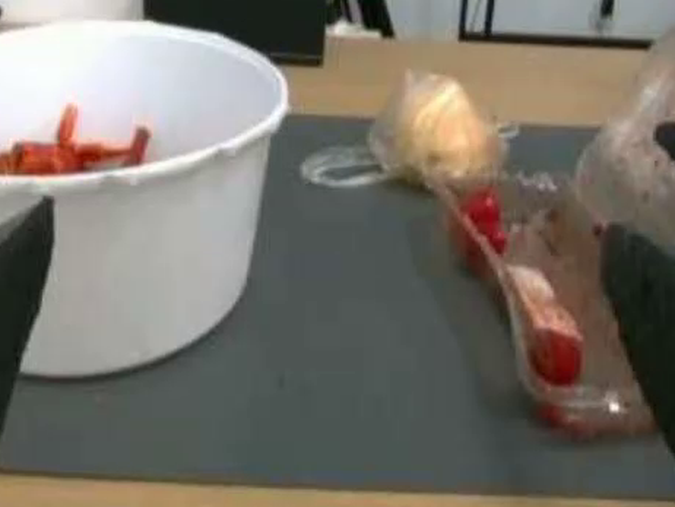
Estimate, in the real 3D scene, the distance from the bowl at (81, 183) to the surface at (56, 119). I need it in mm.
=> Around 208 mm, point to point.
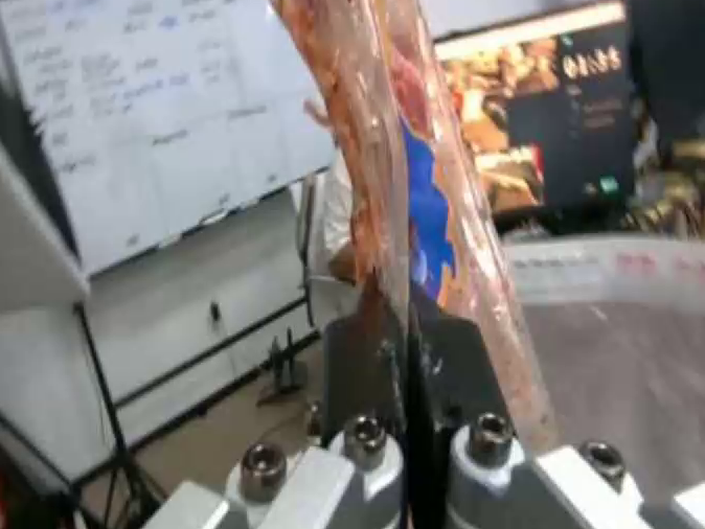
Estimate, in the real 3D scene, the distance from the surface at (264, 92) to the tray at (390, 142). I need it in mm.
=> Around 2963 mm, point to point.
